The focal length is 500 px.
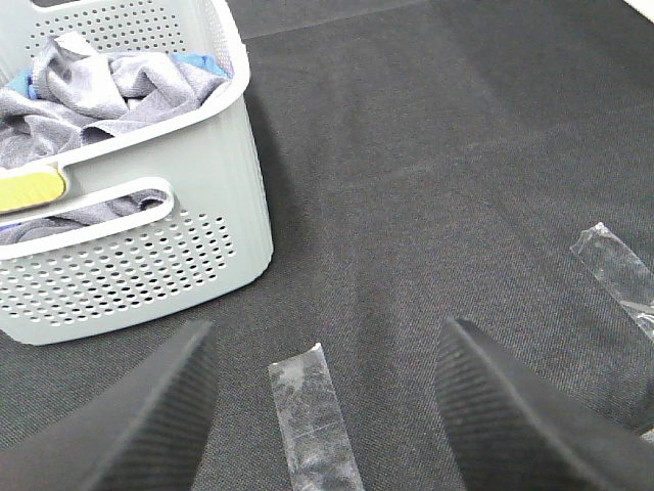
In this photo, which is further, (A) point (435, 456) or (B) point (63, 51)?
(B) point (63, 51)

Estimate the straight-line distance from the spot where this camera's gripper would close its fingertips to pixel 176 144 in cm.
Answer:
21.1

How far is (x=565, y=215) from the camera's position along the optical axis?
0.462m

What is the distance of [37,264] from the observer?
33.3 centimetres

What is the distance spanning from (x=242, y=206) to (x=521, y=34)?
491 millimetres

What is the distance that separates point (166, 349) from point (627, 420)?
35.6cm

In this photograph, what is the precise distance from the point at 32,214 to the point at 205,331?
0.767ft

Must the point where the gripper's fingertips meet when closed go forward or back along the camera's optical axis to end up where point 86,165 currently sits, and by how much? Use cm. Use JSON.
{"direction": "forward", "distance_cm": 16.0}

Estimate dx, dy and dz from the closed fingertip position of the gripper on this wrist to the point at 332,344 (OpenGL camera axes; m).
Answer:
(0.006, -0.064, -0.278)

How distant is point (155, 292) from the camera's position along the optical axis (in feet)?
1.292

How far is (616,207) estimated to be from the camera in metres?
0.463

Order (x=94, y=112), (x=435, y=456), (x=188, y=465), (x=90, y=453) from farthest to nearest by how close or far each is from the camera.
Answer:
(x=94, y=112) → (x=435, y=456) → (x=188, y=465) → (x=90, y=453)

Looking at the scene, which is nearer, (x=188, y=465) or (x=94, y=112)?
(x=188, y=465)

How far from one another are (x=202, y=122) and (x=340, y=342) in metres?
0.203

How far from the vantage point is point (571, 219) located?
1.506 ft

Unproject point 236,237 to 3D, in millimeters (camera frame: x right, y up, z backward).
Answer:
(-68, -11, -388)

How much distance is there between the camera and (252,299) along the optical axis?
0.433m

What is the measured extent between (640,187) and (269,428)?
39.6 centimetres

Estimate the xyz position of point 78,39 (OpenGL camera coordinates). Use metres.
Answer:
(-0.272, 0.202, -0.561)

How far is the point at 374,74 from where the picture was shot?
0.635m

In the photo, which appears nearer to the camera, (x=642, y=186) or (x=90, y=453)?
(x=90, y=453)

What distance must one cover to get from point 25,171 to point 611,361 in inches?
15.82

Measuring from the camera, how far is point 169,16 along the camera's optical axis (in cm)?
59.1

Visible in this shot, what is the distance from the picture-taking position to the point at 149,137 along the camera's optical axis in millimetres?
280

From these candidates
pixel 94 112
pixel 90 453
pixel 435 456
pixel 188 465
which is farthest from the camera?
pixel 94 112

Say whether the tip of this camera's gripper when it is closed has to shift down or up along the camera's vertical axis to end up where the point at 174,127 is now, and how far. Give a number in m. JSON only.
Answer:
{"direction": "up", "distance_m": 0.085}

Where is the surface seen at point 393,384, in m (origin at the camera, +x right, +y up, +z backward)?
(0.051, -0.119, -0.374)
